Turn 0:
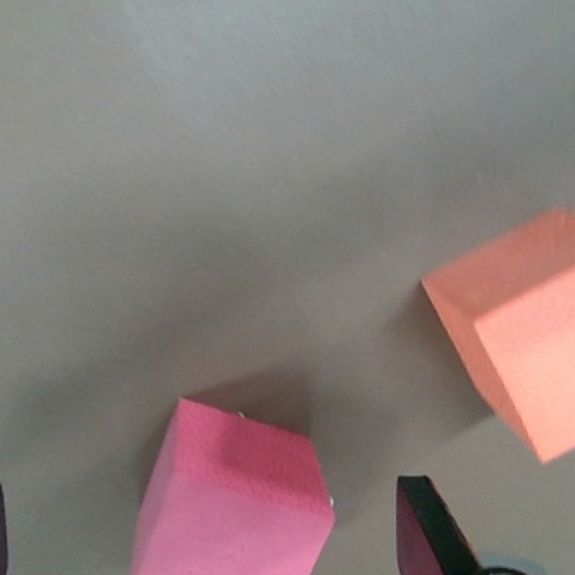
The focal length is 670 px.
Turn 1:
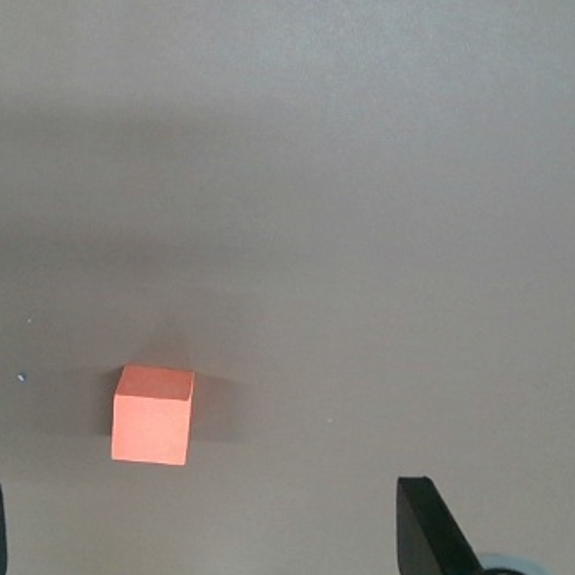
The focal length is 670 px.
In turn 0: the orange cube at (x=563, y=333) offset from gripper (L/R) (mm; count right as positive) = 118
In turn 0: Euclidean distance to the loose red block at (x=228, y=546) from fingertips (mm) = 87
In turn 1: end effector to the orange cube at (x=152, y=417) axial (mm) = 370
